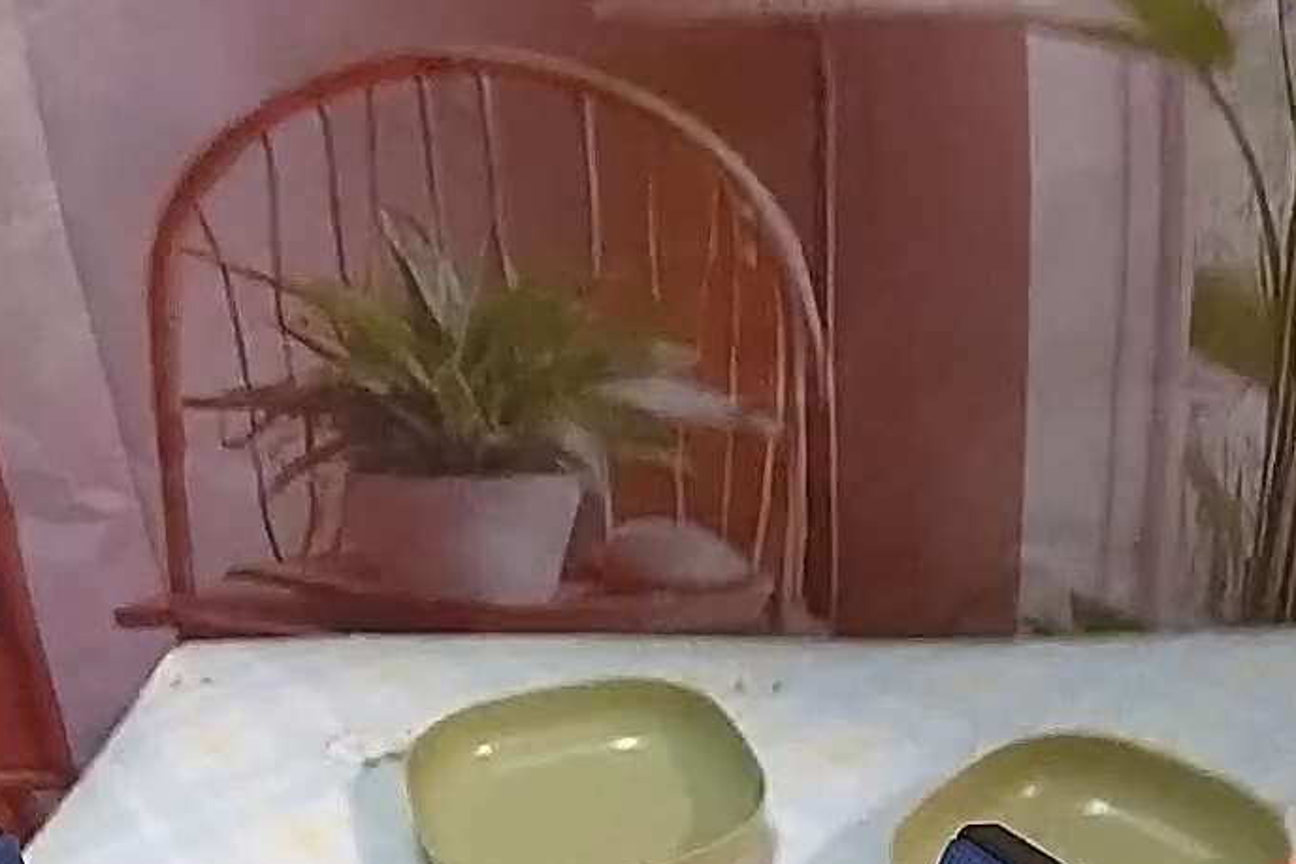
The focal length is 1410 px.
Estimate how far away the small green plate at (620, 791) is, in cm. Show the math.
True size ~ 15.1 cm
Edge pixels: (418, 832), (755, 760)
Apparent size = sqrt((755 - 418)**2 + (832 - 760)**2) = 345 px
Distance from the camera = focal length * true size / apparent size = 1410 * 15.1 / 345 = 61.7 cm
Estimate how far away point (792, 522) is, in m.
0.818
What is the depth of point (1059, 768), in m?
0.559
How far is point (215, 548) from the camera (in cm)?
92.7
